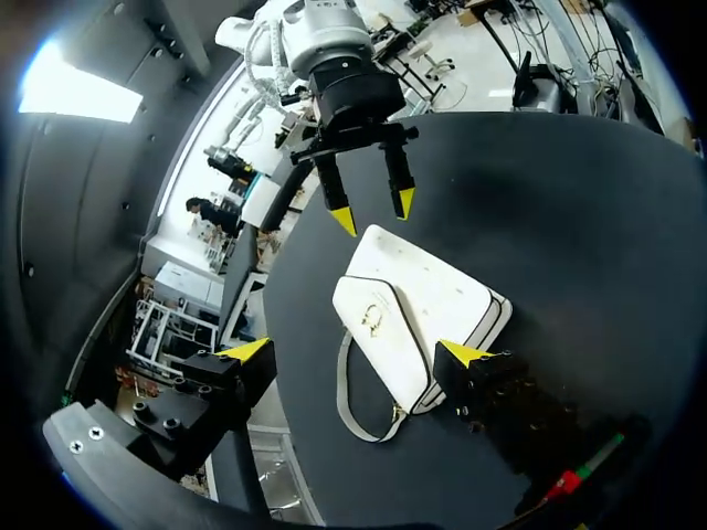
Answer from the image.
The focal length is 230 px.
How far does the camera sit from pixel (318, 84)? 17.7 cm.
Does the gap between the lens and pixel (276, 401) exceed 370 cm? No.
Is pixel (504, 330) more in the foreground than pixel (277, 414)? Yes.
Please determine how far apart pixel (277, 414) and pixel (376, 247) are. 230.5 cm.
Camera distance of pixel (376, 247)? 29.6 cm.
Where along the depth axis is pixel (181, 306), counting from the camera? 389.1 cm.
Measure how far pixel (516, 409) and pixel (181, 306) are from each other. 536.9 cm.
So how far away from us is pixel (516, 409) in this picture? 4.7 cm.
